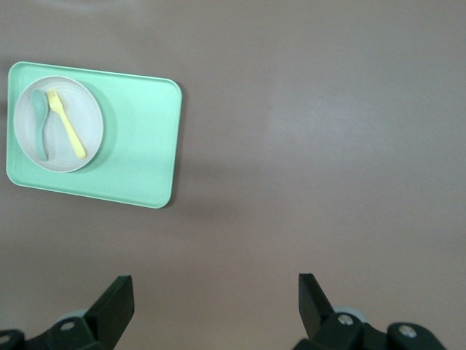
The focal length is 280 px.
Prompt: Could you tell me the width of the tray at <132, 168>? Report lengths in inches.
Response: Best guess: 10.5 in.

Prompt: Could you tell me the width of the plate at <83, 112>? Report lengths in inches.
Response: Best guess: 7.2 in.

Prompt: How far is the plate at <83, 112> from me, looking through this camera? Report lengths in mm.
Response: 583 mm, roughly.

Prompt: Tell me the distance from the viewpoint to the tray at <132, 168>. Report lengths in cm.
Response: Estimated at 59.3 cm.

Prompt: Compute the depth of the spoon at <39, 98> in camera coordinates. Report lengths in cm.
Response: Close to 57.4 cm.

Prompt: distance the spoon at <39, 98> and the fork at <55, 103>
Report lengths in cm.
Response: Best guess: 3.4 cm.

